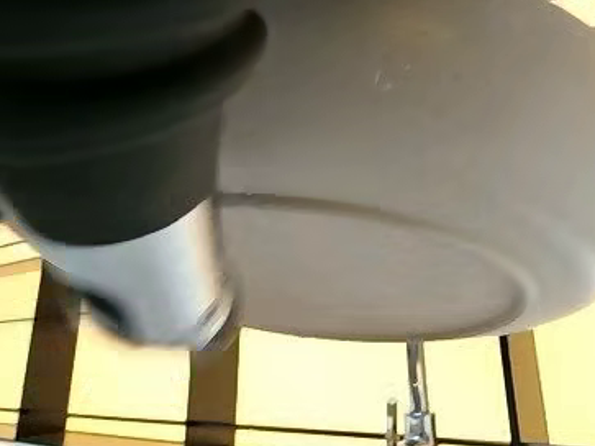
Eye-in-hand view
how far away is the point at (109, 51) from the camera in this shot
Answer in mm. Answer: 54 millimeters
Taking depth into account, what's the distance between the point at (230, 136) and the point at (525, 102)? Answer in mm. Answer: 57 millimeters
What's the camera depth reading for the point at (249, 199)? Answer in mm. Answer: 103 millimeters
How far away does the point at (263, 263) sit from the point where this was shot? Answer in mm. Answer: 154 millimeters
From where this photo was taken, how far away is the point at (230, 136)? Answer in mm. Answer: 93 millimeters
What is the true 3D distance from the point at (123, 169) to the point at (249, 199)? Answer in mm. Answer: 40 millimeters
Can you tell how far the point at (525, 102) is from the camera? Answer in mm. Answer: 95 millimeters
